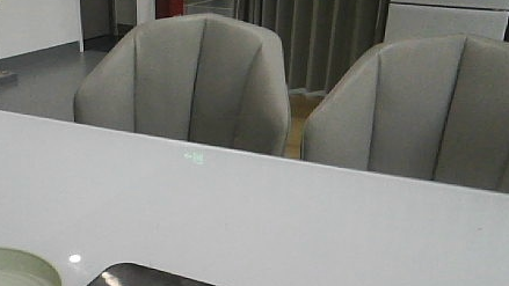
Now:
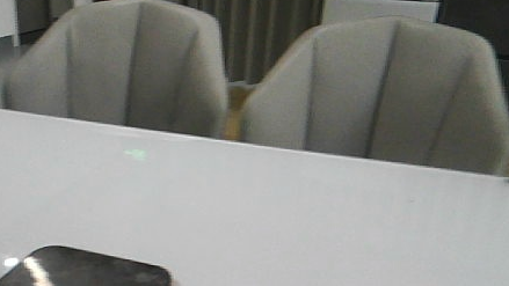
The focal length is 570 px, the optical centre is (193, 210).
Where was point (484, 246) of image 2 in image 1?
out of view
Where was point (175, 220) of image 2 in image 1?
[239, 239]
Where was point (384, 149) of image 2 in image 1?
[449, 169]
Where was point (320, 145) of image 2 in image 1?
[383, 162]
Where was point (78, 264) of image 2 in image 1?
[149, 282]
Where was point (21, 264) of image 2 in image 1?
[97, 279]
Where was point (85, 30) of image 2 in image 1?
[152, 46]
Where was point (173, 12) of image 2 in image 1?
[236, 29]
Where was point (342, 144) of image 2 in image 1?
[406, 162]
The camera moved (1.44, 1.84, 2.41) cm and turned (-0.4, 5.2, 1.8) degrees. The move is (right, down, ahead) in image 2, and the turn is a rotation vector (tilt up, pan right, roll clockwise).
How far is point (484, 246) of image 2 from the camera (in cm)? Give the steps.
Same point in image 1: out of view, so can't triangulate
Estimated depth ≈ 64.1 cm
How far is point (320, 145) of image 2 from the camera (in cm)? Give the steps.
Same point in image 1: (383, 162)
Lens distortion: small
Corrected for the turn = (383, 162) rotated by (0.4, -5.2, -1.8) degrees = (326, 154)
Parallax in y = 154 - 145 = 9 px, too small to triangulate
Estimated depth ≈ 116.7 cm
